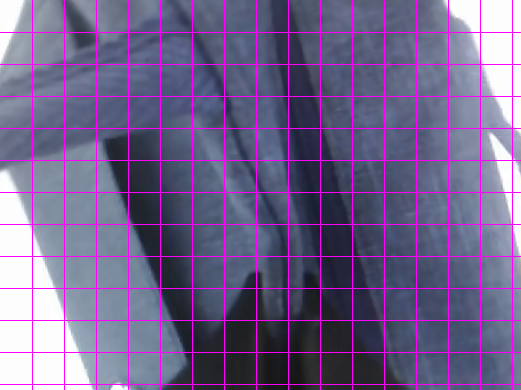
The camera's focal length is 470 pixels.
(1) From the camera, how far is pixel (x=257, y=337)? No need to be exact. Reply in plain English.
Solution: Somewhere near 9 centimeters.
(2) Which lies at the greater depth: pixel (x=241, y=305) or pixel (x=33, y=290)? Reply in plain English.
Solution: Pixel (x=33, y=290) is further.
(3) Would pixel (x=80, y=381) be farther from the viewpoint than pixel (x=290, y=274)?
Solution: yes
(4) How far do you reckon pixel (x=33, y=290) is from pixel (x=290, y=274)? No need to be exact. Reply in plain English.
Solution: Close to 18 centimeters.
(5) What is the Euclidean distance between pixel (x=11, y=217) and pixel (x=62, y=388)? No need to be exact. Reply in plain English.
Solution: That's roughly 9 centimeters.
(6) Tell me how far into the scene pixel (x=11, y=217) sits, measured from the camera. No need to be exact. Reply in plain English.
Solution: It's about 23 centimeters away.
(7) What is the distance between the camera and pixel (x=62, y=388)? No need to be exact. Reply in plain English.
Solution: That's 24 centimeters.
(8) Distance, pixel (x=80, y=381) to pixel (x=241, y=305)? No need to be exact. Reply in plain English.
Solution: Roughly 18 centimeters in a straight line.
